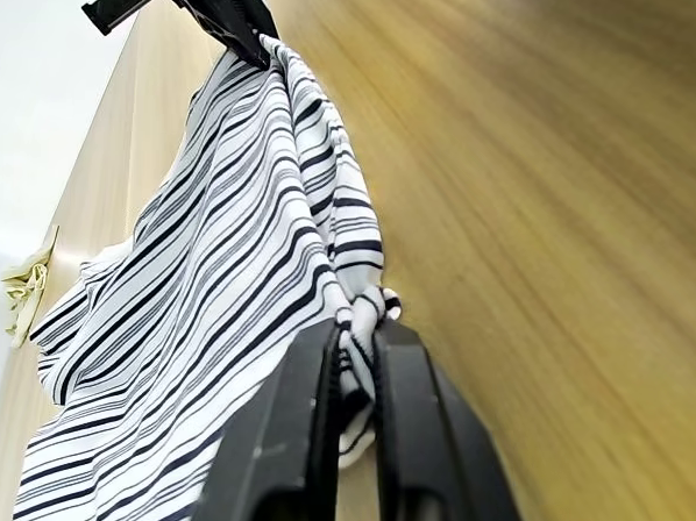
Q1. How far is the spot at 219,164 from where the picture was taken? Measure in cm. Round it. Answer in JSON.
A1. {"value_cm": 20}

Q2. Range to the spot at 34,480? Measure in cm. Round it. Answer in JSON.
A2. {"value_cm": 19}

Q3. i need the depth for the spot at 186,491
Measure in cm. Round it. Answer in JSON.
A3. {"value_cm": 12}

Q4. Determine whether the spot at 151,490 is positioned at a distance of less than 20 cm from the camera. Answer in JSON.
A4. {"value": true}

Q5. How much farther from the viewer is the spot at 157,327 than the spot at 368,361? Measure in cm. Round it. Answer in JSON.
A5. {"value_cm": 11}

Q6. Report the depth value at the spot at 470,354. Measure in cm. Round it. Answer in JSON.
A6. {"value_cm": 9}

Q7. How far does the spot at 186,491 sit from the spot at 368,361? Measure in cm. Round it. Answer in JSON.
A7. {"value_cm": 10}

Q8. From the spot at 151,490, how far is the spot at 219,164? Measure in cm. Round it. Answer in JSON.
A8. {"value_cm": 16}

